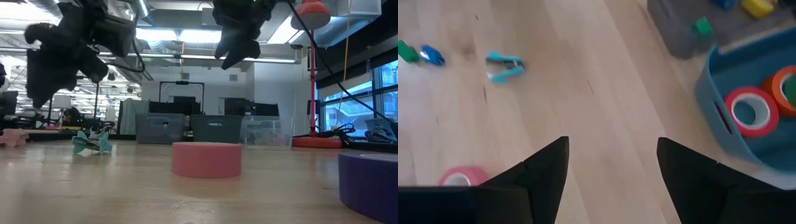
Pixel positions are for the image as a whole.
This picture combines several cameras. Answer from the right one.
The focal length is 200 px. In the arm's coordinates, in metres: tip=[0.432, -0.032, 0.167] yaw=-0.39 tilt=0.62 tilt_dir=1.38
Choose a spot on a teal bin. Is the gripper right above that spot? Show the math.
Teal bin: at (709, 93)
Where the gripper would land: (622, 156)
Offset right in the picture ~ 0.100 m
Offset up in the picture ~ 0.066 m
Picture right, in the arm's axes = (cos(yaw), sin(yaw)) = (cos(-0.39), sin(-0.39)) = (0.925, -0.380)
Picture up, in the arm's axes = (-sin(yaw), cos(yaw)) = (0.380, 0.925)
Move = offset right * picture right + offset up * picture up = 0.100 * (0.925, -0.380) + 0.066 * (0.380, 0.925) = (0.118, 0.023) m
Goal = tip + move = (0.432, -0.032) + (0.118, 0.023) = (0.550, -0.009) m
Distance to move = sqrt(0.118**2 + 0.023**2) = 0.120 m
Lined up (within 0.02 m)? 0.120 >= 0.02, so no
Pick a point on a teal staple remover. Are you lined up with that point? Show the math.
Teal staple remover: at (504, 65)
Where the gripper would land: (622, 156)
Offset right in the picture ~ -0.178 m
Offset up in the picture ~ 0.140 m
Picture right, in the arm's axes = (cos(yaw), sin(yaw)) = (cos(-0.39), sin(-0.39)) = (0.925, -0.380)
Picture up, in the arm's axes = (-sin(yaw), cos(yaw)) = (0.380, 0.925)
Move = offset right * picture right + offset up * picture up = -0.178 * (0.925, -0.380) + 0.140 * (0.380, 0.925) = (-0.111, 0.197) m
Goal = tip + move = (0.432, -0.032) + (-0.111, 0.197) = (0.321, 0.165) m
Distance to move = sqrt((-0.111)**2 + 0.197**2) = 0.226 m
Lined up (within 0.02 m)? 0.226 >= 0.02, so no
